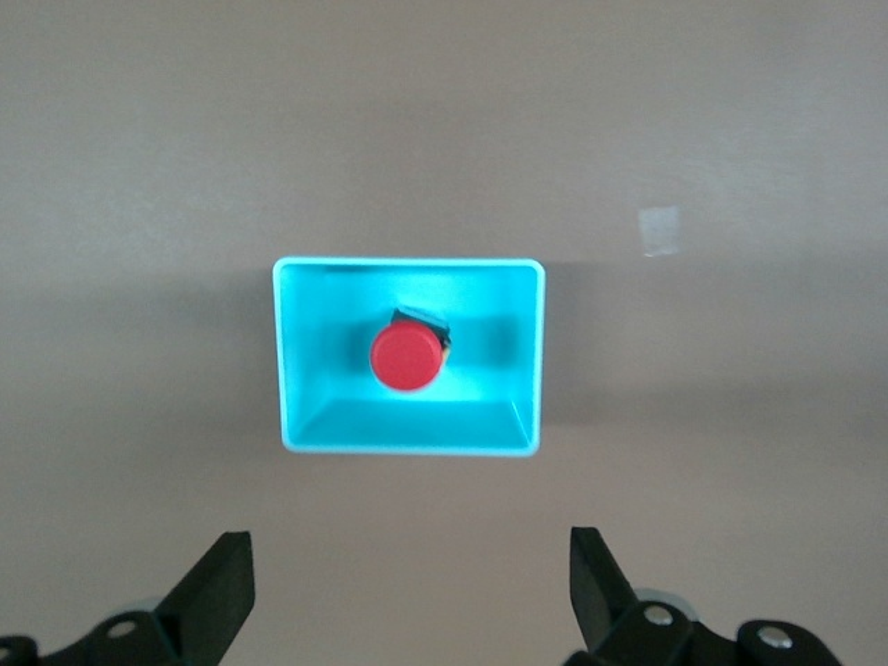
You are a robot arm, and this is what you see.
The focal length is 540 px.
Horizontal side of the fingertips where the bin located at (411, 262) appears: left
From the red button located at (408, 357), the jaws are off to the right as seen in the photo.
